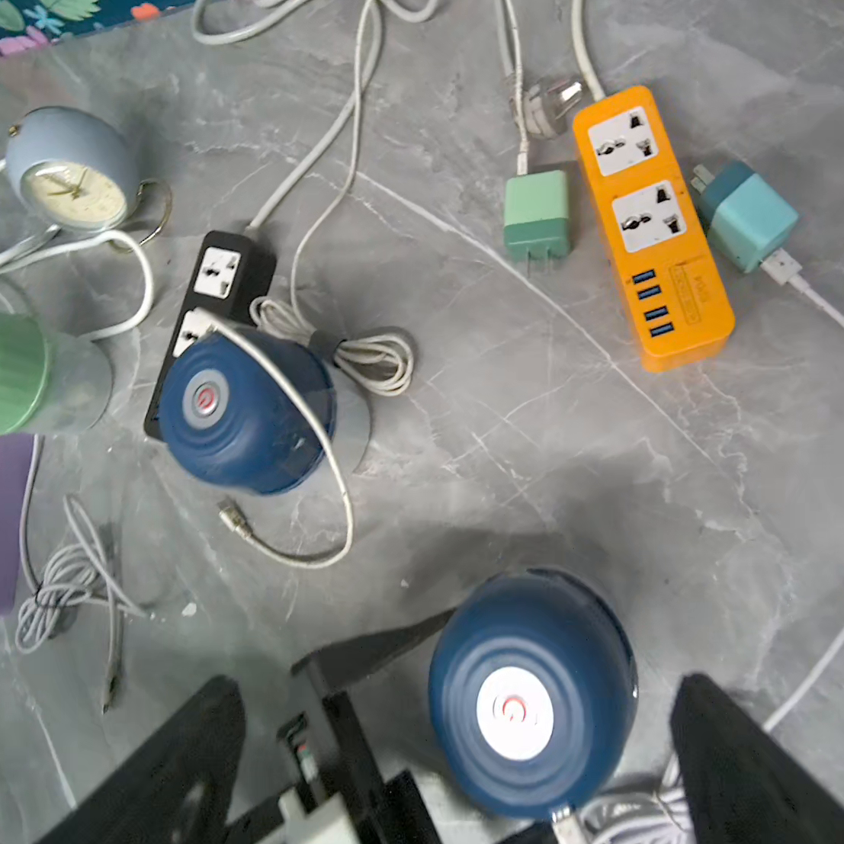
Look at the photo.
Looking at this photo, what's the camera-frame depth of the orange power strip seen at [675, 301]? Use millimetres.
286

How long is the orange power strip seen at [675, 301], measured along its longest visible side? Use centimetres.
16.5

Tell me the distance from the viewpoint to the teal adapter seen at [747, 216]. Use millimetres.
276

